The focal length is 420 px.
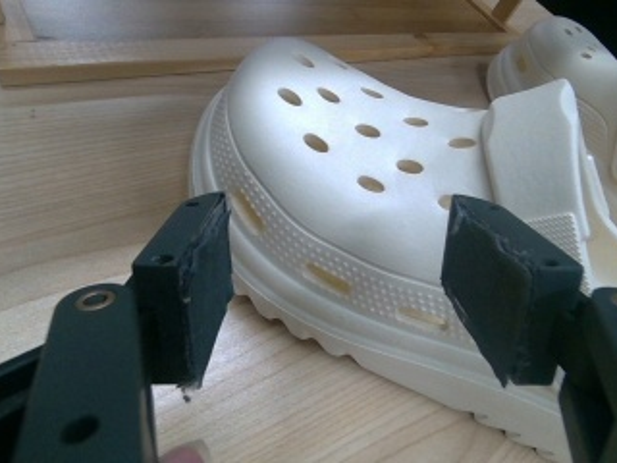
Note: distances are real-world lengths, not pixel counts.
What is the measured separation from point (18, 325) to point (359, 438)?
128mm

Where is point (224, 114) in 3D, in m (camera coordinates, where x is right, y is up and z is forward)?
(-0.034, 0.047, 0.169)

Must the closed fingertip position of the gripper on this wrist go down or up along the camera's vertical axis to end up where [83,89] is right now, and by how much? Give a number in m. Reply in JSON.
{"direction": "up", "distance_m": 0.067}

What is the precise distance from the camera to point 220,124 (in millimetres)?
169

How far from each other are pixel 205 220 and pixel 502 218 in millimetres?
66

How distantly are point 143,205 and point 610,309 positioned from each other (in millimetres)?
170

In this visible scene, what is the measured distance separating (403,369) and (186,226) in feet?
0.37

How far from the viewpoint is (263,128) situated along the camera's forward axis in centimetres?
16.2

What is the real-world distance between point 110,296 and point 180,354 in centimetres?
1.6

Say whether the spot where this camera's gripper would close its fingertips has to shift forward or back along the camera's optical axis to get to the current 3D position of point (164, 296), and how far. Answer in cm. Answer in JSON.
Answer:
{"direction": "back", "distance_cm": 3.3}

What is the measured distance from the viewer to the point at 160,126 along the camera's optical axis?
0.21m

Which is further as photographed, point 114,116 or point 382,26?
point 382,26

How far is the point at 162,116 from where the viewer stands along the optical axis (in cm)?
21.7

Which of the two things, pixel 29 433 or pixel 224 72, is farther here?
pixel 224 72

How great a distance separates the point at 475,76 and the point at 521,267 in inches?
13.27

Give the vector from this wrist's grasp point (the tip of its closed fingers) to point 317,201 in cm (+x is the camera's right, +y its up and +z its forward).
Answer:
(-0.3, 0.6, 4.5)

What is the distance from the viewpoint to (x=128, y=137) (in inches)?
7.97

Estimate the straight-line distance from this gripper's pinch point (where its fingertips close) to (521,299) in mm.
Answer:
49

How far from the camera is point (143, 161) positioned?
19.8 cm

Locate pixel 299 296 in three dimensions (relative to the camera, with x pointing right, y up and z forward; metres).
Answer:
(-0.003, -0.024, 0.158)

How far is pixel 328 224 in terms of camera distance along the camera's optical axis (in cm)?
15.1

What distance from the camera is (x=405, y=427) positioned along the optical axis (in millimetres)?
165

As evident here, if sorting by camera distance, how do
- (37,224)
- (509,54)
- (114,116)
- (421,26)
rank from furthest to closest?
(421,26), (509,54), (114,116), (37,224)

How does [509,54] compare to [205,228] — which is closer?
[205,228]

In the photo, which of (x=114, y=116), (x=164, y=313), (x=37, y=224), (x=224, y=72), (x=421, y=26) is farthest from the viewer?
(x=421, y=26)

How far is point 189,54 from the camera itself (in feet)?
0.80

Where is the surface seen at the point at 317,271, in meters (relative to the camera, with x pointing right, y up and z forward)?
(0.003, -0.014, 0.154)
